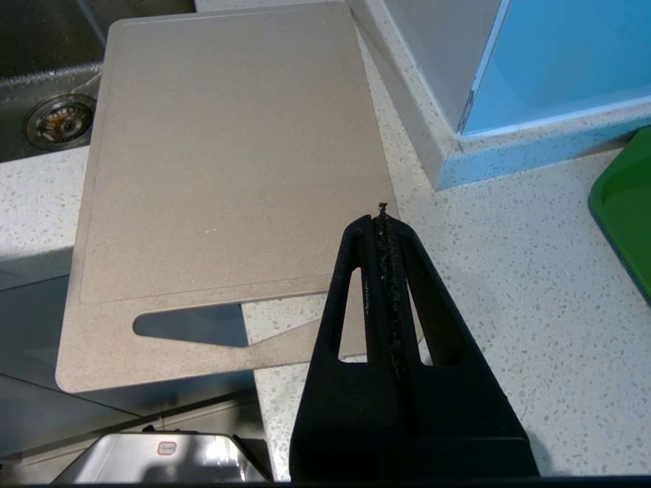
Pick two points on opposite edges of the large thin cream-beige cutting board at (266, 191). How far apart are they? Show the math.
True span: about 24.9 cm
Endpoints: (81, 207), (390, 181)
Span in pixels = sqrt((390 - 81)^2 + (207 - 181)^2) = 310 px
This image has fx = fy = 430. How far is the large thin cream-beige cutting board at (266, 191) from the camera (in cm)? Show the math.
Distance from the camera = focal length * true span / span in pixels = 430 * 24.9 / 310 = 34.5 cm
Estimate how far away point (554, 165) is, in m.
0.354
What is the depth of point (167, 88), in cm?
40.0
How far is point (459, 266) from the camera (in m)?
0.316
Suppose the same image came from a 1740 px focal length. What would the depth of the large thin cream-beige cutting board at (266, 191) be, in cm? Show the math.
Distance from the camera = focal length * true span / span in pixels = 1740 * 24.9 / 310 = 139.8 cm
